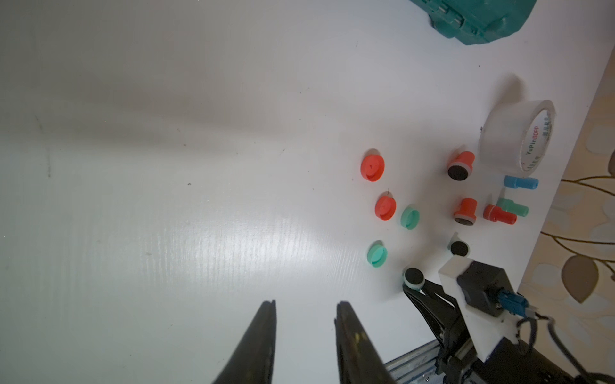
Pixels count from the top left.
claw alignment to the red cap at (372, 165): right by 2.7 inches / up by 0.3 inches
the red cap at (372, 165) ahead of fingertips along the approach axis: 5.9 inches
